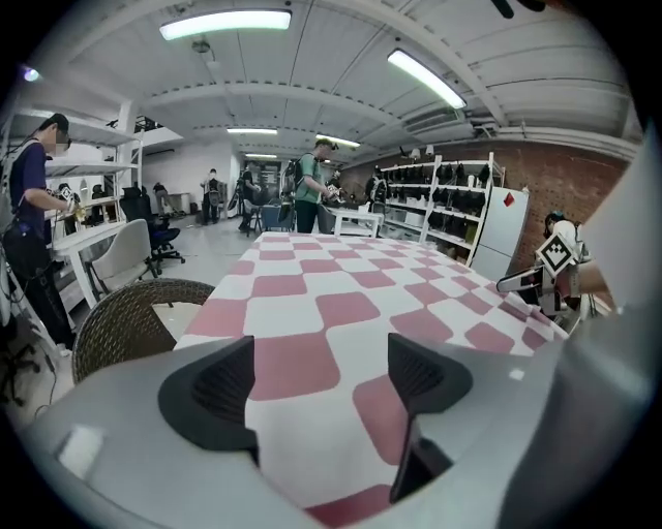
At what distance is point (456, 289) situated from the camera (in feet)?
0.914

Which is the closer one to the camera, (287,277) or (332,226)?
(287,277)

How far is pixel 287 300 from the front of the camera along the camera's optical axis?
8.13 inches

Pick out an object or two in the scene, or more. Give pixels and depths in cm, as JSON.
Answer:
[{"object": "tablecloth", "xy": [340, 301], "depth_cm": 21.8}]

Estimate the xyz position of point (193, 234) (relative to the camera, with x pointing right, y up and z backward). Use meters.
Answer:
(-3.190, 0.663, -3.094)

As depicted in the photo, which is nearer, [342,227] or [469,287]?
[469,287]

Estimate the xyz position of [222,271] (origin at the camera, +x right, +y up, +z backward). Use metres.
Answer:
(-1.318, -0.129, -1.792)

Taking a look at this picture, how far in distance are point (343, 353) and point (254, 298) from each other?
0.136 metres

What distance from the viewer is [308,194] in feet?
5.969

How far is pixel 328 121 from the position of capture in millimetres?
3157

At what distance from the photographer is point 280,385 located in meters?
0.101

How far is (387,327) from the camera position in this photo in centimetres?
17.5

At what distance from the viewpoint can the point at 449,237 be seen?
7.141 ft

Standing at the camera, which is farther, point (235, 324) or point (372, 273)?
point (372, 273)

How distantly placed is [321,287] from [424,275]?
0.849 ft

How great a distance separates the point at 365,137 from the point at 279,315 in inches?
205.11

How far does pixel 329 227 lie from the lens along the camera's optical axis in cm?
186.8

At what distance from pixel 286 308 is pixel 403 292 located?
0.651 feet
